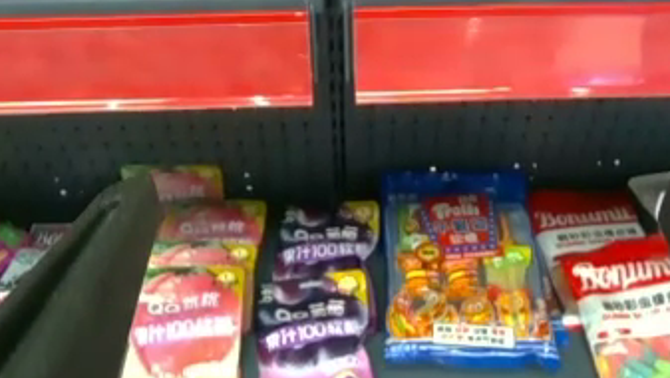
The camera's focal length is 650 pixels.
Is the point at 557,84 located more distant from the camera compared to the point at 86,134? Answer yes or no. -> No
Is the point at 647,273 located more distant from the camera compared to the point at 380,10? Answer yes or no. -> Yes
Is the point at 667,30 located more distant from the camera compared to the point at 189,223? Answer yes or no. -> No
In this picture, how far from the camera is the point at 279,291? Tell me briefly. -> 64.3 cm, roughly.
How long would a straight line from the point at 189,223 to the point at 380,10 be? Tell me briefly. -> About 47.8 cm apart.
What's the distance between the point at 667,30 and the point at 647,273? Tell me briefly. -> approx 40.4 cm
